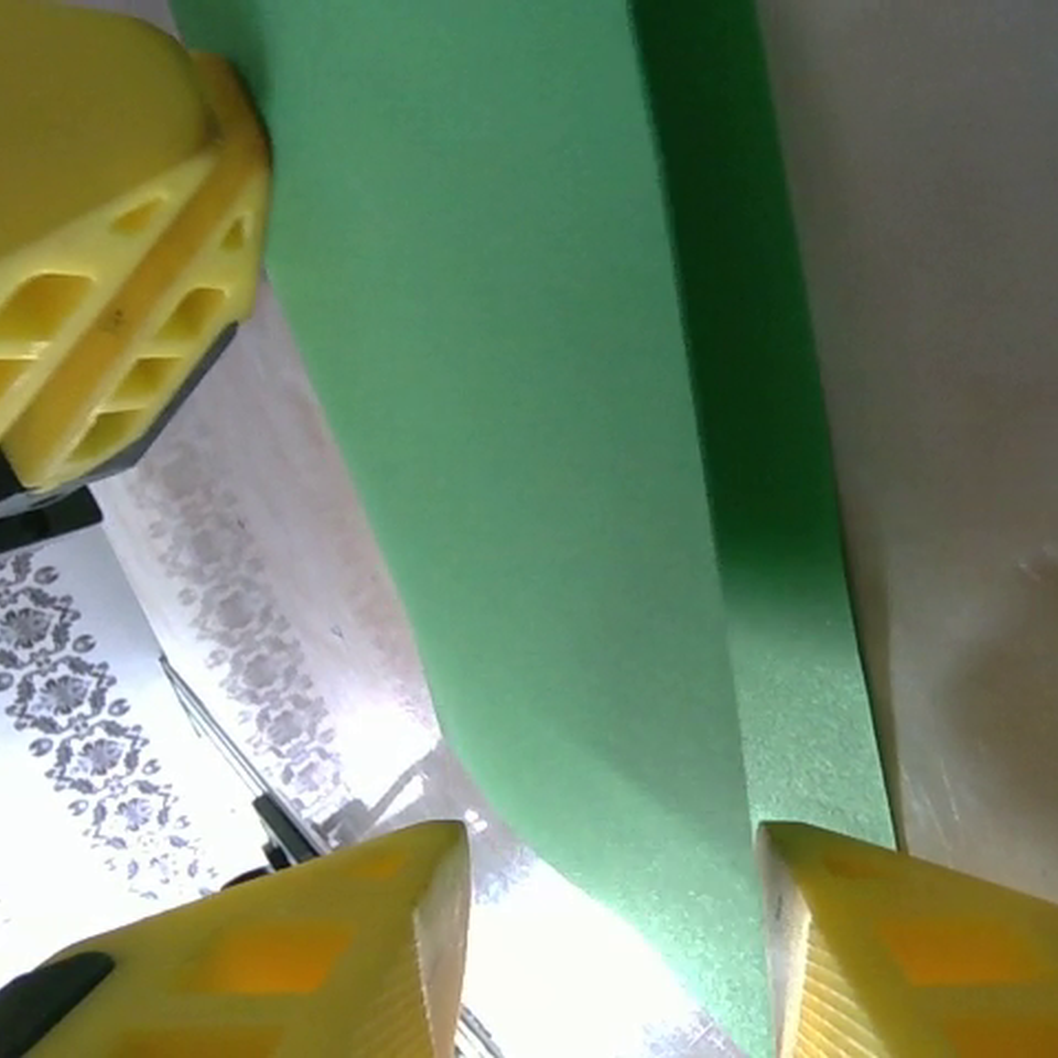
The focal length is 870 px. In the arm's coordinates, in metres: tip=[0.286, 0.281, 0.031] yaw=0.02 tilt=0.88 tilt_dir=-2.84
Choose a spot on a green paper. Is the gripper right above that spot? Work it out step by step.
Green paper: at (616, 563)
Spot straight below the gripper: (737, 768)
Error right in the image ≈ -0.022 m
Error up in the image ≈ 0.018 m
Image right, in the arm's axes = (cos(yaw), sin(yaw)) = (cos(0.02), sin(0.02)) = (1.000, 0.020)
Image up, in the arm's axes = (-sin(yaw), cos(yaw)) = (-0.020, 1.000)
Move = error right · image right + error up · image up = -0.022 · (1.000, 0.020) + 0.018 · (-0.020, 1.000) = (-0.022, 0.018) m
New position = tip + move = (0.286, 0.281) + (-0.022, 0.018) = (0.264, 0.299) m
Length of the move = √((-0.022)² + 0.018²) = 0.028 m
Lined up (within 0.02 m)? 0.028 ≥ 0.02, so no
